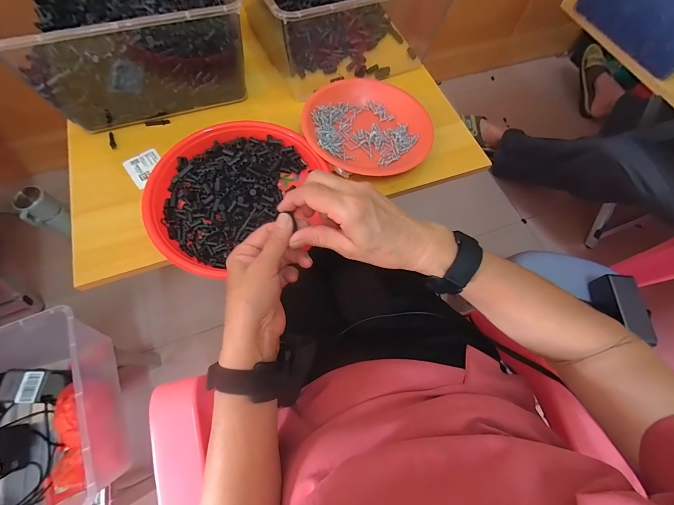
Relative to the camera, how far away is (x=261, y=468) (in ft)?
0.869

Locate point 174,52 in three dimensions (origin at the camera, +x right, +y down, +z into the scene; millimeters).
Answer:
(-216, -266, 406)

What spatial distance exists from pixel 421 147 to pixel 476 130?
0.806 m

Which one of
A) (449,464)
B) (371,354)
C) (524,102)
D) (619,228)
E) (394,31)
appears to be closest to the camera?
(449,464)

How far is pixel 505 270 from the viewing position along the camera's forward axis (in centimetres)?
29.1

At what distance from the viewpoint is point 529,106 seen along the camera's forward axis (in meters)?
1.329

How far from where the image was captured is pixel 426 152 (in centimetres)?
45.0

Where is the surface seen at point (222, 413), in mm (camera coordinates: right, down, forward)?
(-99, 138, 263)

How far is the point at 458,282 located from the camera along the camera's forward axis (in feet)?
0.907

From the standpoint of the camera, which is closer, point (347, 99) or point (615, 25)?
point (347, 99)

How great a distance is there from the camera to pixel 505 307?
290mm

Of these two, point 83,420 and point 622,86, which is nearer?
point 83,420

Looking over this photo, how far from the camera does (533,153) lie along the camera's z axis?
92.3 cm

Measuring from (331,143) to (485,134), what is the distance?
882mm

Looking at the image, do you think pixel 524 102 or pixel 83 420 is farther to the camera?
pixel 524 102

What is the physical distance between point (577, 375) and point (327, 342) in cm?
27.6

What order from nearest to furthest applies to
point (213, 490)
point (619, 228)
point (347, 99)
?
point (213, 490) → point (347, 99) → point (619, 228)

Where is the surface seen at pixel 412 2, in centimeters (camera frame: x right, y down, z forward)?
(22.4, -74.2, 90.7)

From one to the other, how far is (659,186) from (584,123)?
32.99 inches

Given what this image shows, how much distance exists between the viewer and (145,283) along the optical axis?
0.881m

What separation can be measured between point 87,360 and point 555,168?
3.933 feet

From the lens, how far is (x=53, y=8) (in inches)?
18.41

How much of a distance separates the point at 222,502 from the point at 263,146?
1.367 feet
